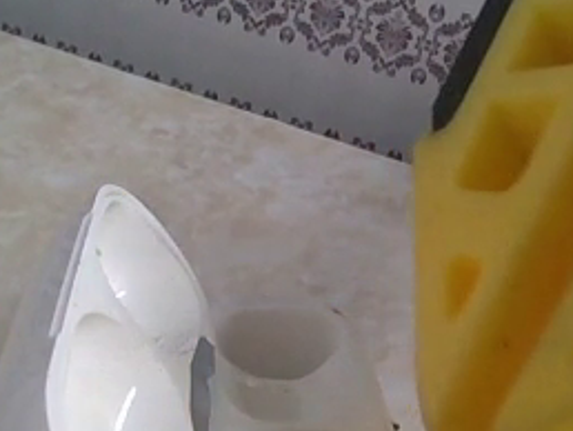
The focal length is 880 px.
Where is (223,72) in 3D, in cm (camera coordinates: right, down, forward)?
(-5.7, -12.9, 80.3)

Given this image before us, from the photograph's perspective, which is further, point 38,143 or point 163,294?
point 38,143

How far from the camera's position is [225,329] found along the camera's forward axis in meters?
0.11

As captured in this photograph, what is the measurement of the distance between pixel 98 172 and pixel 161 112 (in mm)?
109

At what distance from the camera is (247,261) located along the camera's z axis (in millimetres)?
545

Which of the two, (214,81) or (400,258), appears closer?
(400,258)

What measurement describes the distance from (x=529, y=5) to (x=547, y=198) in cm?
2.8

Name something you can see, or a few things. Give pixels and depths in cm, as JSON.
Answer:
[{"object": "open case", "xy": [112, 407], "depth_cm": 7.4}]

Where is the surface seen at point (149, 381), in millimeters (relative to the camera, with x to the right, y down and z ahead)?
(-13, 16, 83)

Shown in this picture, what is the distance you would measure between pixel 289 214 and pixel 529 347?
1.744 feet

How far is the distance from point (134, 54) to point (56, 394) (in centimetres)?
78.6

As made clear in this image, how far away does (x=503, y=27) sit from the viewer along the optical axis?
9.3 cm

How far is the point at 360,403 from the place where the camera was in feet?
0.31

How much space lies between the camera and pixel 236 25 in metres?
0.78

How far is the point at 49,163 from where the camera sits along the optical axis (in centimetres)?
59.9

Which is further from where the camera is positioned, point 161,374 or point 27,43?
point 27,43

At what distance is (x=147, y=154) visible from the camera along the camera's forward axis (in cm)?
63.4

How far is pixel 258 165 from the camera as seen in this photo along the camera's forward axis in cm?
65.2
